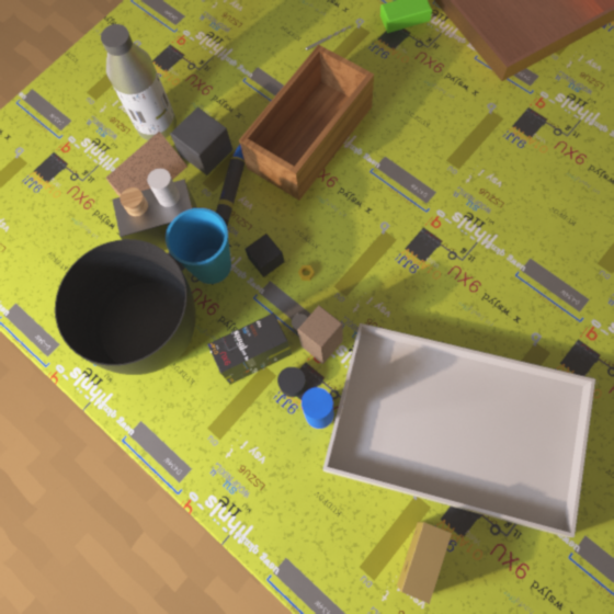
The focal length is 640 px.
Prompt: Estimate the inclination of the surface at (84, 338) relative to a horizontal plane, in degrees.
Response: 79

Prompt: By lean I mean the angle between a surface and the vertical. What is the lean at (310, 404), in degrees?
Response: 90

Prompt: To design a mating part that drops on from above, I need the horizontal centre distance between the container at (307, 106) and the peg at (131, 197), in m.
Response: 0.226

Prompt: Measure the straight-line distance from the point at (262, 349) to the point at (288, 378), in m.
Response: 0.052

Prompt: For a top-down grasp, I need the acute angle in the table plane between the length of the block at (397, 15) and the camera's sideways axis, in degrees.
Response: 16

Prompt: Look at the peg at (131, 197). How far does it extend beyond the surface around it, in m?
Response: 0.021

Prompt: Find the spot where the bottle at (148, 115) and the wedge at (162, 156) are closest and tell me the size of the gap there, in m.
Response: 0.016

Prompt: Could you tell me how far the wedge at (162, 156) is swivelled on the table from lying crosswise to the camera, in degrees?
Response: 46

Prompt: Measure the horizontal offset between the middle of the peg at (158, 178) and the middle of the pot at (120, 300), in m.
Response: 0.138

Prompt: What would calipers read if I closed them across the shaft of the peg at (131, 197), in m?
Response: 0.024

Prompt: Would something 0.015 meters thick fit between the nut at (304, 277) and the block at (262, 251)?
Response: yep

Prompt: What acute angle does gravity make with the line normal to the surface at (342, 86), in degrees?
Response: 89

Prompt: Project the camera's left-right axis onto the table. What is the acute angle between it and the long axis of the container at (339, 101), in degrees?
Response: 55

